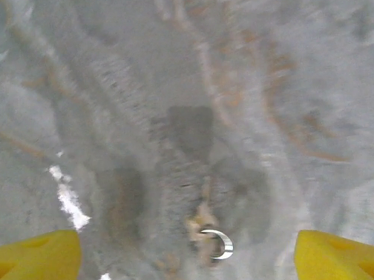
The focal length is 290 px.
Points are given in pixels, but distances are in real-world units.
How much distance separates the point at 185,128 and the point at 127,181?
0.121 feet

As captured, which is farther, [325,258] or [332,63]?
[332,63]

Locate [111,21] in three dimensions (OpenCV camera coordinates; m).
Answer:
(-0.035, -0.055, 0.133)

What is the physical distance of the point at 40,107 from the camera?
133mm

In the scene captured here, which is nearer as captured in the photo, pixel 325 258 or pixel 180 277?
pixel 325 258

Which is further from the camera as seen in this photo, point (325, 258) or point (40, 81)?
point (40, 81)

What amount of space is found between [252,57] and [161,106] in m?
0.048

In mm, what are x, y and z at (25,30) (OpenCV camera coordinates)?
(-75, -51, 132)

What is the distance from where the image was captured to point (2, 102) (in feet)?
0.436

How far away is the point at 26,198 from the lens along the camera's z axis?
0.441 feet

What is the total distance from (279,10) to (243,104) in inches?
1.83

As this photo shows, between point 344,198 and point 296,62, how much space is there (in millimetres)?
68

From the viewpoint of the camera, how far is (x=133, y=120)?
13.4 centimetres

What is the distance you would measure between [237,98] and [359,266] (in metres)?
0.084

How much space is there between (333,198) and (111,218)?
0.344 feet

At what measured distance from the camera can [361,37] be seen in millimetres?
135

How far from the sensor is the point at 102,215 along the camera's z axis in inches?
5.33

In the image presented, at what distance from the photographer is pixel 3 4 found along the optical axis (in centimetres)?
13.2

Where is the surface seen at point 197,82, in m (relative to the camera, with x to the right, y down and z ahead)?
(0.005, -0.027, 0.134)

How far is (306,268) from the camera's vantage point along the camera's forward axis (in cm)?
8.8

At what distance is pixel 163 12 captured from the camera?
133 mm
